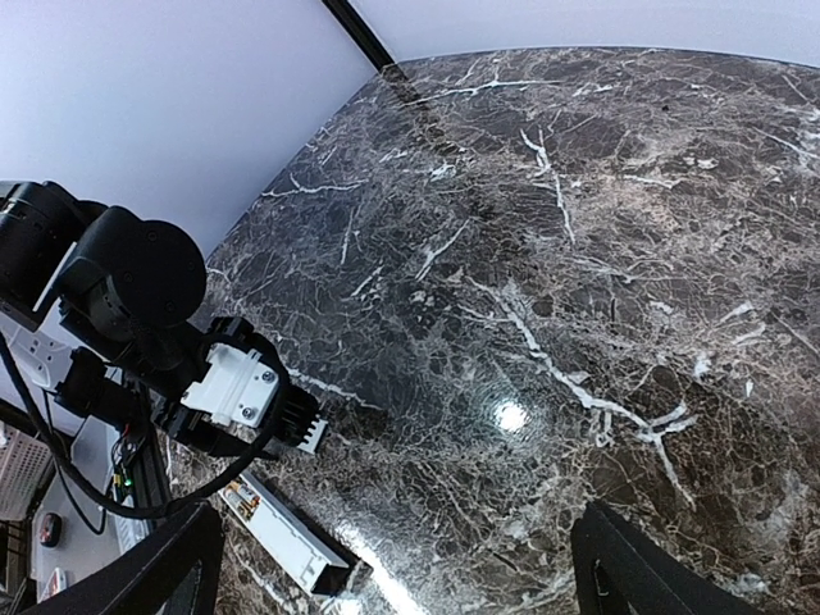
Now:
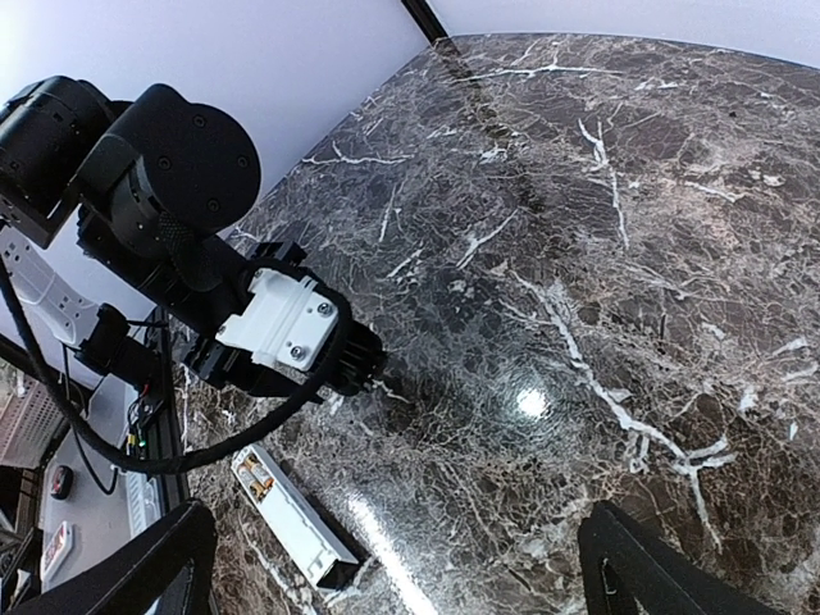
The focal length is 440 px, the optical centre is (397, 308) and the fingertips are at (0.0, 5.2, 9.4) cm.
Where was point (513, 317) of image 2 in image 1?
[472, 318]
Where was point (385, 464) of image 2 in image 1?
[364, 470]
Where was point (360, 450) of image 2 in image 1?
[339, 460]
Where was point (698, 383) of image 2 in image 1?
[652, 357]
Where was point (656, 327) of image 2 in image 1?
[607, 311]
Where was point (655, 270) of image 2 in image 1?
[601, 260]
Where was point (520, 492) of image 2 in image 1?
[495, 479]
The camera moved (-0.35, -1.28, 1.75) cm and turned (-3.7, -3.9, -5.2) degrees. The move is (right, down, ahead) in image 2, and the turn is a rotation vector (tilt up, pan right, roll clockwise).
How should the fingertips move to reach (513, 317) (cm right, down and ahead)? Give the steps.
Same point in image 1: (472, 318)
Lens distortion: small
Corrected for the turn = (472, 318) rotated by (3.7, 3.9, 5.2) degrees = (503, 298)
Parallax in y = 298 - 317 = -19 px
Pixels from centre = 298 - 308 = -10 px
Depth = (focal length * move down - pixels from centre * move ahead) / parallax = (440 * (-1.28) - (-10) * 1.75) / (-19) = (-563.2 - (-17.5)) / (-19) = -545.7 / (-19) = 28.7 cm
Right of the camera ~ 7.7 cm
Down from the camera ~ 0.5 cm
From the fingertips = (right, down, depth) - fingertips = (7.7, 0.5, 28.7) - (0.0, 5.2, 9.4) = (7.7, -4.7, 19.3) cm
Between the fingers? no
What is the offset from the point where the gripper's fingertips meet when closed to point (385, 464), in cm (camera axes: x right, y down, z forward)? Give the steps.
Same point in image 1: (364, 470)
Lens distortion: small
Corrected for the turn = (364, 470) rotated by (3.7, 3.9, 5.2) degrees = (381, 436)
Parallax in y = 436 - 464 = -28 px
Pixels from centre = 436 - 308 = 128 px
Depth = (focal length * move down - pixels from centre * move ahead) / parallax = (440 * (-1.28) - 128 * 1.75) / (-28) = (-563.2 - 224) / (-28) = -787.2 / (-28) = 28.1 cm
Right of the camera ~ -0.9 cm
Down from the camera ~ 10.4 cm
From the fingertips = (right, down, depth) - fingertips = (-0.9, 10.4, 28.1) - (0.0, 5.2, 9.4) = (-0.9, 5.2, 18.7) cm
Between the fingers? no
